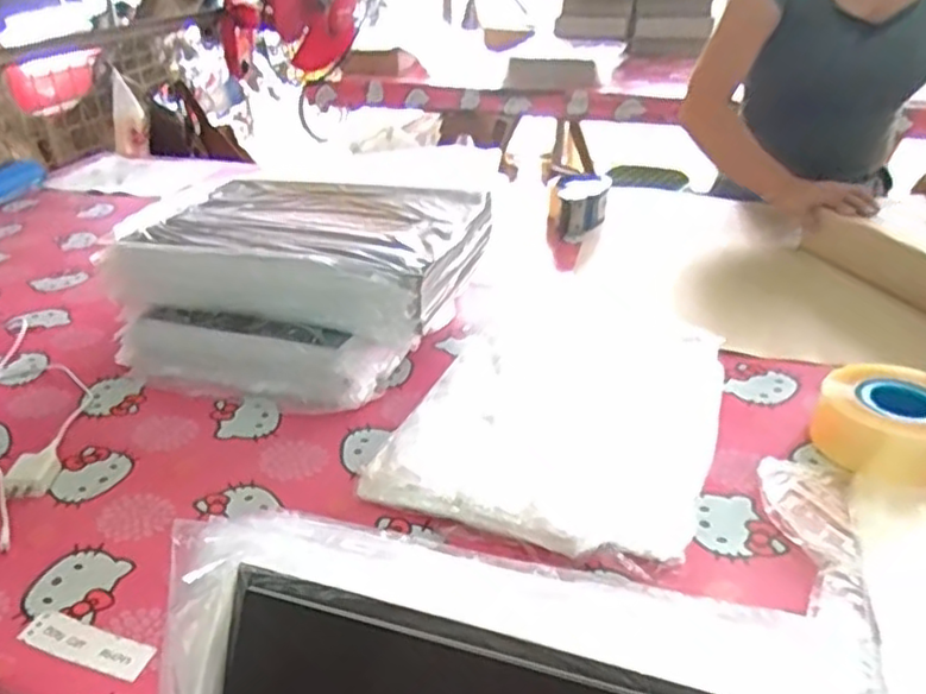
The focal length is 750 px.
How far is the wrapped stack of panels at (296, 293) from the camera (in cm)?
91.2
